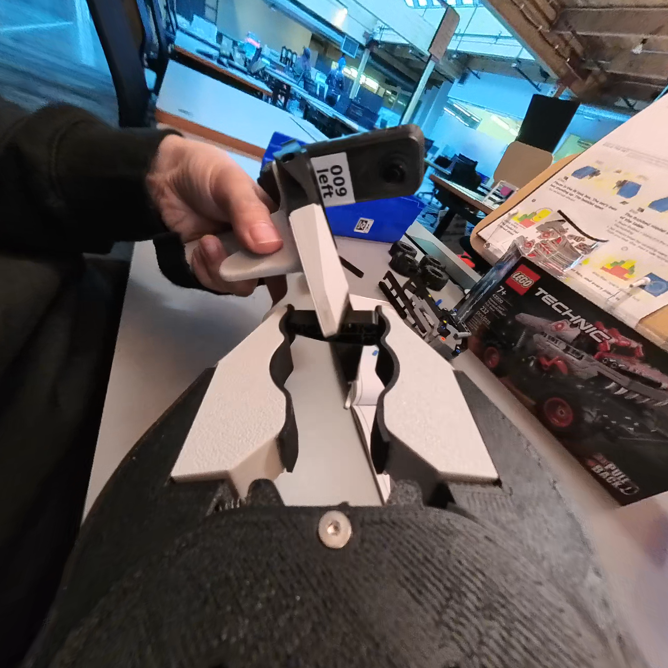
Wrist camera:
the grey table near (181, 343) → the Lego box near (578, 343) length	41.3 centimetres
the point at (375, 264) / the point at (4, 234) distance	46.0 centimetres
more distant: the point at (375, 264) or the grey table near (181, 343)	the point at (375, 264)
farther item, the point at (378, 516) vs the Lego box near (578, 343)	the Lego box near (578, 343)
sensor-to-point at (498, 468) distance	6.3 centimetres
